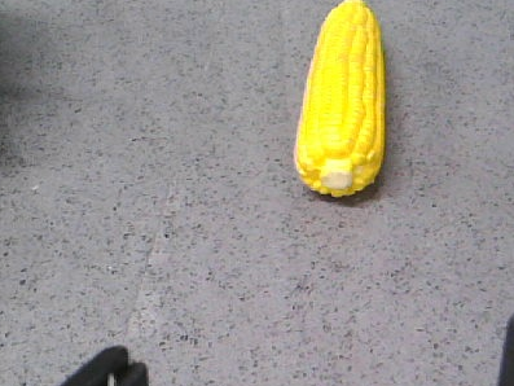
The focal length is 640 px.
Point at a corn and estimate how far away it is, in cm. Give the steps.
Location: (341, 131)
Endpoints: (304, 96), (383, 96)
Size in the image = 383 - 304 = 79 px
True size ≈ 4.6 cm
Depth = focal length × true size / size in the image = 640 × 4.6 / 79 = 37.3 cm
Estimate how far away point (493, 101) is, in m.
0.426
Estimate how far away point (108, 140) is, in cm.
40.7
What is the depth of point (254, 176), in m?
0.385
